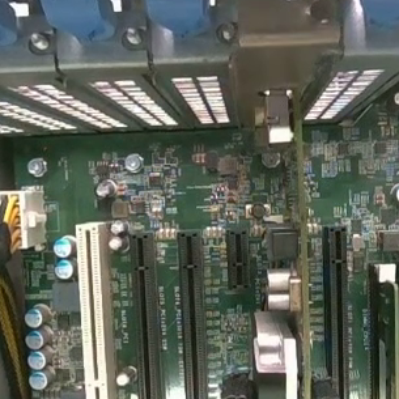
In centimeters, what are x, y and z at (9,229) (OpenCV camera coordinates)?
(-6.8, 1.1, 19.3)

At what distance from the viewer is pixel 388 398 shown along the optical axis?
213mm

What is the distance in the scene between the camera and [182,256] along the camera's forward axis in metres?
0.218

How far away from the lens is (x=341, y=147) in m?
0.216

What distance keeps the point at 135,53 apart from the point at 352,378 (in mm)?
169

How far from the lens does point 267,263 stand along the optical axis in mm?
219

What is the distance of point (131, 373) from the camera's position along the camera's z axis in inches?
8.76

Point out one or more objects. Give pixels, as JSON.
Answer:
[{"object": "gpu", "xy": [275, 367]}]

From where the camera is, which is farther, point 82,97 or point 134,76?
point 82,97

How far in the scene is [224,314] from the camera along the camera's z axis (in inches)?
8.72

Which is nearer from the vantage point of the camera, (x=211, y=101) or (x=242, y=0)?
(x=242, y=0)

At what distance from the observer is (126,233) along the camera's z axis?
222 millimetres

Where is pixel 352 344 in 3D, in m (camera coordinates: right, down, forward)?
(0.066, 0.063, 0.215)

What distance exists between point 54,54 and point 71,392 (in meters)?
0.160

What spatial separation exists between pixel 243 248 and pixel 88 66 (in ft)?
0.389

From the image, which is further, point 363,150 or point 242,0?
point 363,150

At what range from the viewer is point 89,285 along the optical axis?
0.214 metres

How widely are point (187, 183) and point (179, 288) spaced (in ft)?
0.148
